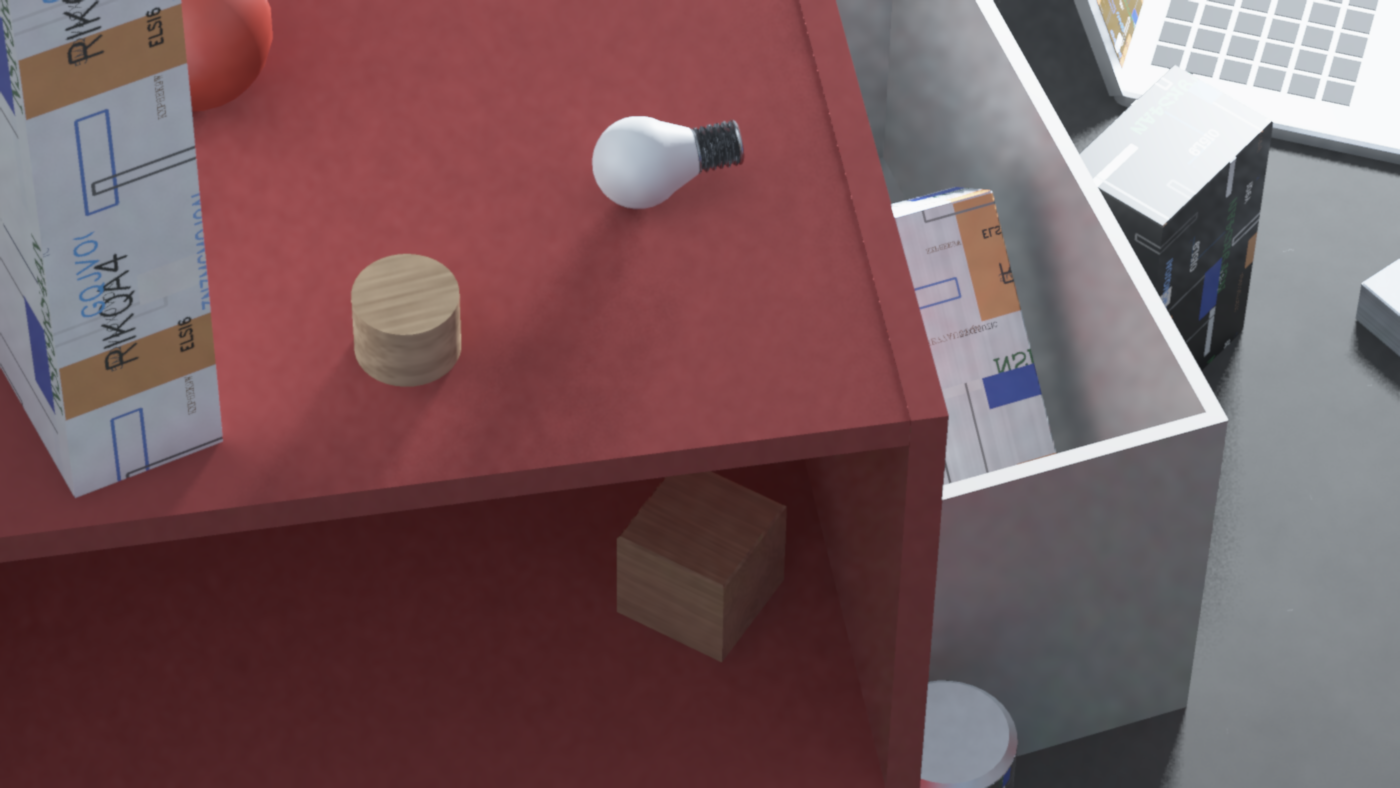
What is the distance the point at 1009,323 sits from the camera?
2436 mm

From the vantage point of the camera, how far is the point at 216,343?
5.700 ft

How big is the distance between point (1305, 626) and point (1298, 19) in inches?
16.31

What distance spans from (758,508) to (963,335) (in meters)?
0.537

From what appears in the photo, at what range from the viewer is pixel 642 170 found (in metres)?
1.757

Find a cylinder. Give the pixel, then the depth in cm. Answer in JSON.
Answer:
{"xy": [406, 320], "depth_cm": 170.9}

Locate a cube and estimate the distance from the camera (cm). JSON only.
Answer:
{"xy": [701, 560], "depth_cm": 189.2}

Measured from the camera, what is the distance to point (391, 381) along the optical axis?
1725 mm

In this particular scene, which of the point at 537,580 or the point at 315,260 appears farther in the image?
the point at 537,580

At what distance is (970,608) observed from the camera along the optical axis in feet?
7.660

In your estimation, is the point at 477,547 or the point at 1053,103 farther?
the point at 1053,103

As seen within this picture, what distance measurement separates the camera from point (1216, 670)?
2478 millimetres

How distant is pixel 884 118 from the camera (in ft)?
8.770

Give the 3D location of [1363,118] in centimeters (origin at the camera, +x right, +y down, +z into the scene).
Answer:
(36.0, -14.9, 270.7)

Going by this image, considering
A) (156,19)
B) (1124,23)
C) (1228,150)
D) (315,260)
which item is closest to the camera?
(156,19)

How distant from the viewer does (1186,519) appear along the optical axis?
7.687 ft

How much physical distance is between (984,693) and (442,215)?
2.023 ft

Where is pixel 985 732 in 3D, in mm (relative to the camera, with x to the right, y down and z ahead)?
(132, 156, 2300)

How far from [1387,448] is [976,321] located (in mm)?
268
